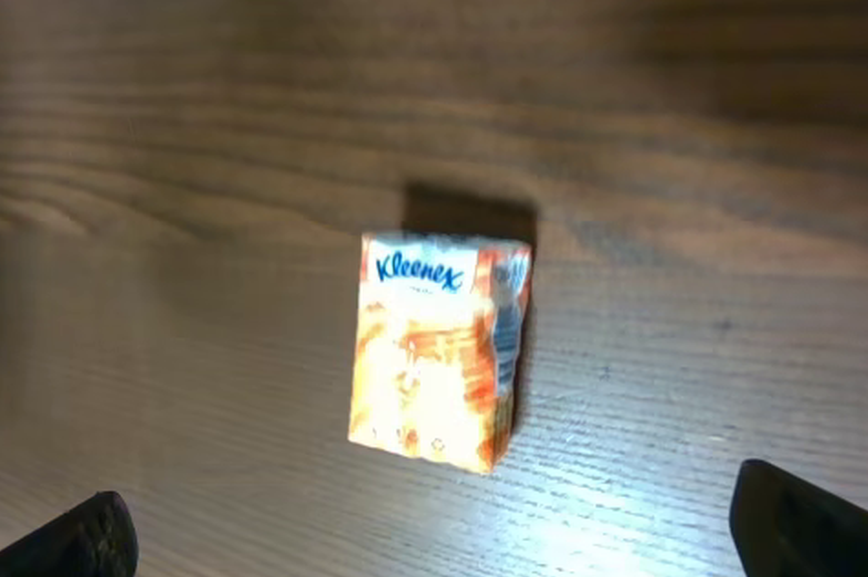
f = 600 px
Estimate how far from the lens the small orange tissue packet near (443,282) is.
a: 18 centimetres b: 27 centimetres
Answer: a
